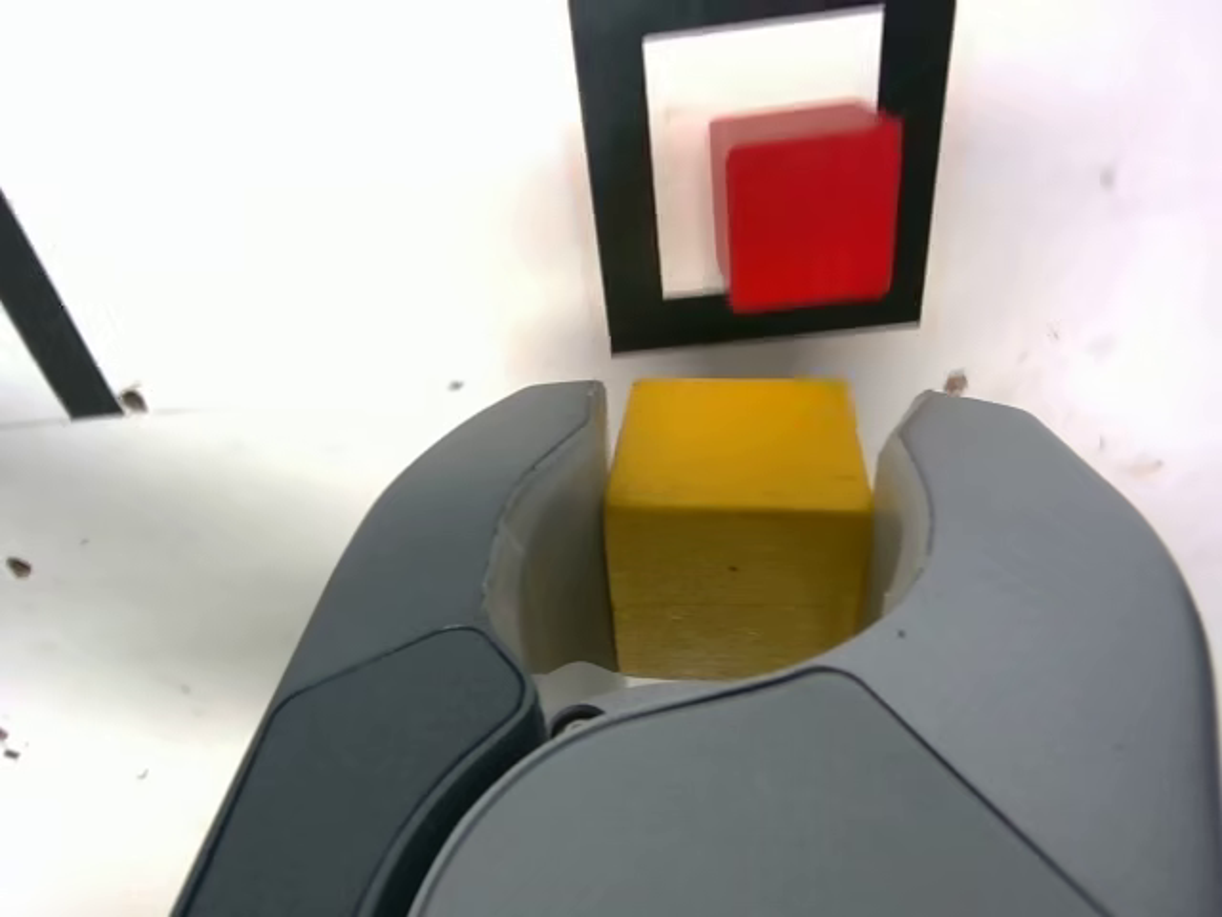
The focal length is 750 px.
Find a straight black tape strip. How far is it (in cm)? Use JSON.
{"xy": [56, 314], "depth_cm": 23.4}
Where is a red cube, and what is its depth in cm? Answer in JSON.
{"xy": [810, 207], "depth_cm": 17.7}
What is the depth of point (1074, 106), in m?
0.20
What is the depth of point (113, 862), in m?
0.41
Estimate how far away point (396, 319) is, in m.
0.23
